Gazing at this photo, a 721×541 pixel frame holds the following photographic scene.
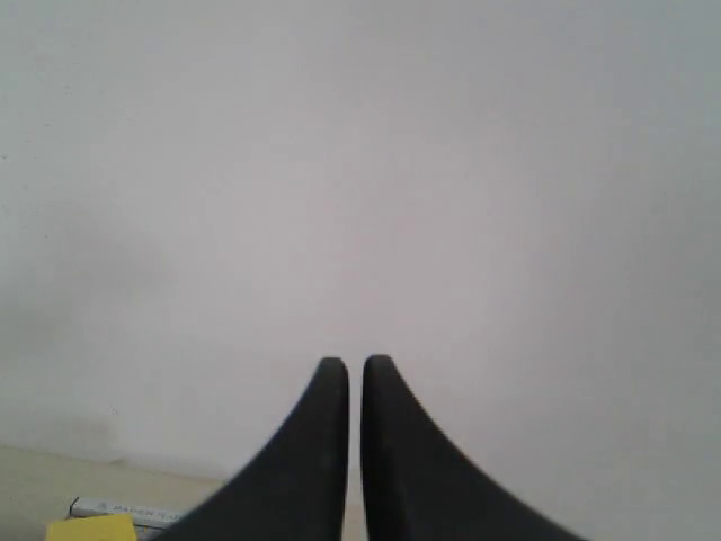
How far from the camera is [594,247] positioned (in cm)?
63.0

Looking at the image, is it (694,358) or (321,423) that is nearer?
(321,423)

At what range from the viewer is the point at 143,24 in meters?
0.591

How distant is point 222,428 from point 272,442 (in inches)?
25.38

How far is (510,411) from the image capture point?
2.203 feet

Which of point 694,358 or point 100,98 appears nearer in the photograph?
point 100,98

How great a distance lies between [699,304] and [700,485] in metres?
0.228

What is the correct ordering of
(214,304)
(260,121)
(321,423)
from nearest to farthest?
(321,423) → (260,121) → (214,304)

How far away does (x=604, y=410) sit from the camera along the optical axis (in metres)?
0.667

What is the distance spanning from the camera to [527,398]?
2.190ft

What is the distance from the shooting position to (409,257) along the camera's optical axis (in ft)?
2.086

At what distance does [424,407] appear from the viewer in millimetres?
670

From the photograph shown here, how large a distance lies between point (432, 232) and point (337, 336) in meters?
0.165

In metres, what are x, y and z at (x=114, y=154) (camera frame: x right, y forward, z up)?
(-0.270, 0.617, 0.102)

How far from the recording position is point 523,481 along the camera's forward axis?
0.687 metres

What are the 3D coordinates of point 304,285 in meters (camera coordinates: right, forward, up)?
(-0.063, 0.643, -0.045)

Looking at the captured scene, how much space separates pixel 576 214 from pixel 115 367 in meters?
0.562

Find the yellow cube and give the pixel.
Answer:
(87,530)
